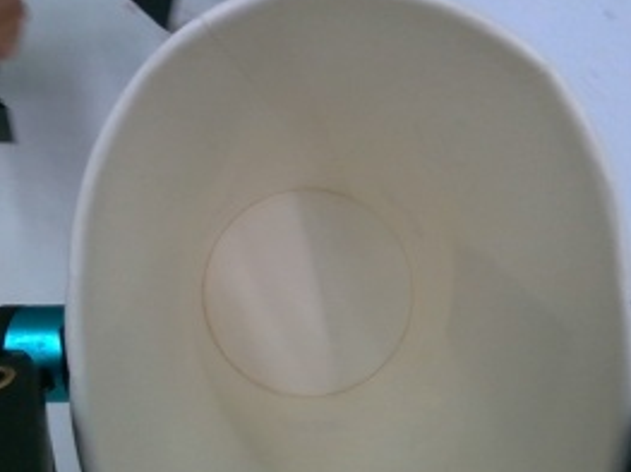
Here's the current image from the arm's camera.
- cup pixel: 351,276
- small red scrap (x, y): No small red scrap in view.
